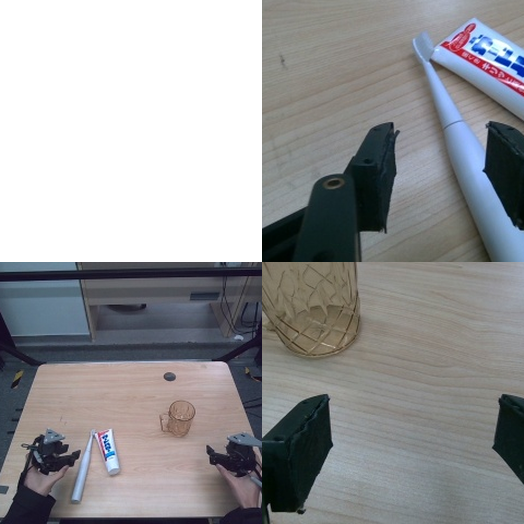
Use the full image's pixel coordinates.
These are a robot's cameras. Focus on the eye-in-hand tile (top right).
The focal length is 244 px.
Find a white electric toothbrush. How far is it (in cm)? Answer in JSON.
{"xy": [459, 149], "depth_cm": 15.4}
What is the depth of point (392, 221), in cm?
15.2
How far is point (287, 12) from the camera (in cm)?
21.7
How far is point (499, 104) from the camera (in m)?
0.191
